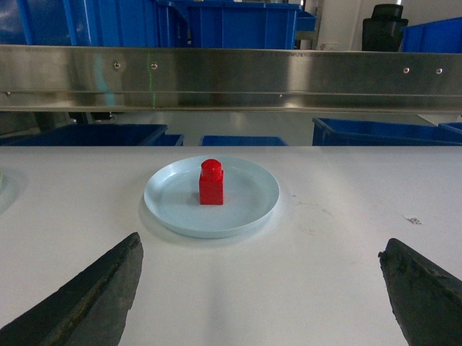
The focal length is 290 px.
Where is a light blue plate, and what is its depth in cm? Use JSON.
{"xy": [250, 208], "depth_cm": 38.7}
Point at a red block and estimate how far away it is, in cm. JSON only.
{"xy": [211, 182], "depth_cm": 37.1}
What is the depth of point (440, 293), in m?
0.07
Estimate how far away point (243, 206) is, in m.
0.39
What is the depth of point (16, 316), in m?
0.26
